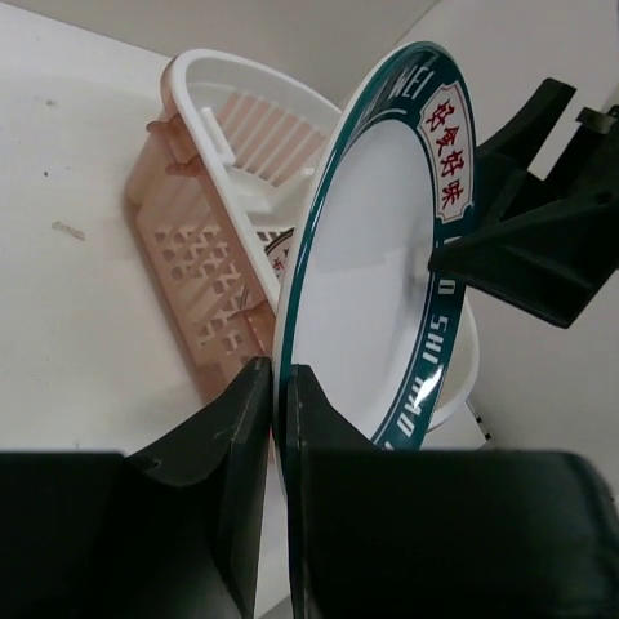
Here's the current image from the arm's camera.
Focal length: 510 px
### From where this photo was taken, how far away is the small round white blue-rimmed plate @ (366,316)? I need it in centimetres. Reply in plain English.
The camera is separated from the small round white blue-rimmed plate @ (366,316) by 23.3 centimetres.

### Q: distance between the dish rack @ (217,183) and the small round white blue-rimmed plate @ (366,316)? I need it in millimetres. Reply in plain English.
The 3D distance between the dish rack @ (217,183) and the small round white blue-rimmed plate @ (366,316) comes to 211 millimetres.

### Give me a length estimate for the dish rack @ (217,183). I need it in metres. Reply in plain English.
The length of the dish rack @ (217,183) is about 0.292 metres.

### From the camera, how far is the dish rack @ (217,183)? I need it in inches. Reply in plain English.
Along the camera's viewing axis, the dish rack @ (217,183) is 15.4 inches out.

